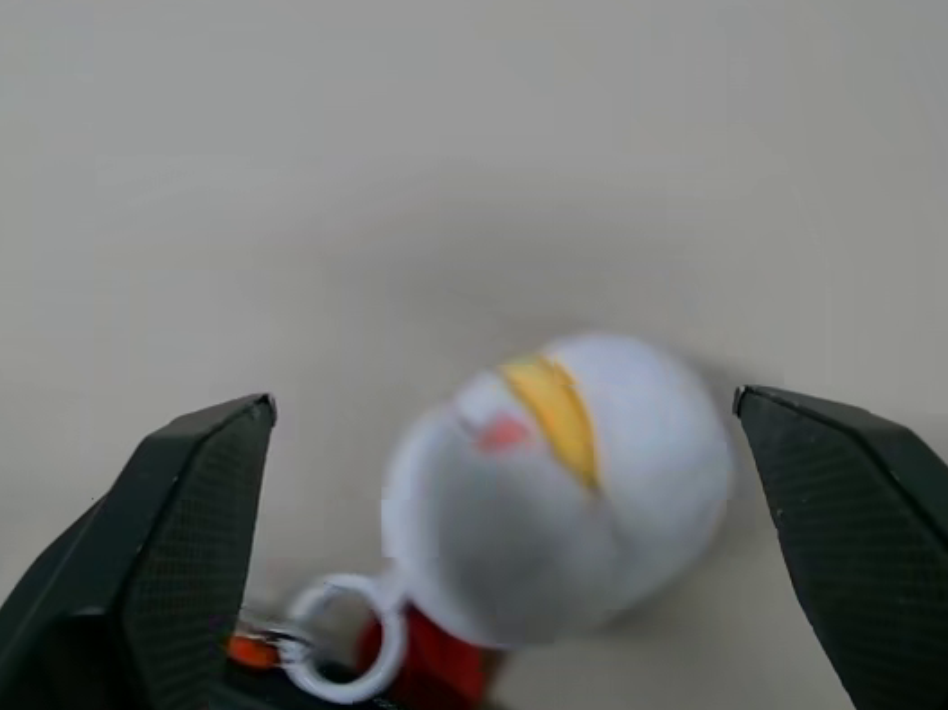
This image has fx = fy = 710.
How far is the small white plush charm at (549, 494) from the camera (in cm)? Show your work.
Physical size ≈ 6.0 cm
Edge pixels: (399, 569), (716, 411)
Size in pixels = √((716 - 399)² + (569 - 411)²) = 354 px
Depth = focal length × physical size / size in pixels = 710 × 6.0 / 354 = 12.0 cm
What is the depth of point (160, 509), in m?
0.067
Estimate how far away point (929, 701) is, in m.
0.065
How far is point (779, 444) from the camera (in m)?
0.093
